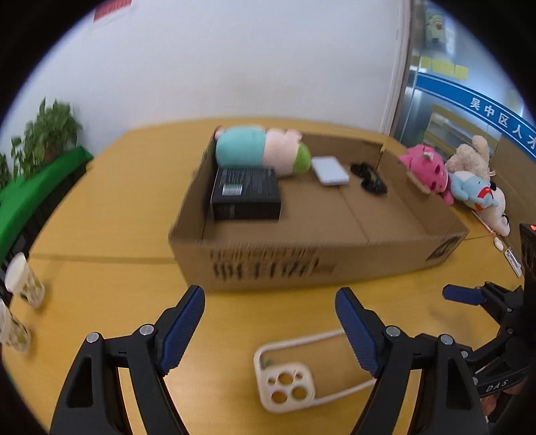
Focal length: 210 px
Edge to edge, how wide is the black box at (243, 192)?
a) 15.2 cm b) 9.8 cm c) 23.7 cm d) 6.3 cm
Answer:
b
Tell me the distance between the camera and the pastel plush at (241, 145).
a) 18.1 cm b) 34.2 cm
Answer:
b
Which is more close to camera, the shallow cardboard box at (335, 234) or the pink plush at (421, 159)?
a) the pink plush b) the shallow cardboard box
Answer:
b
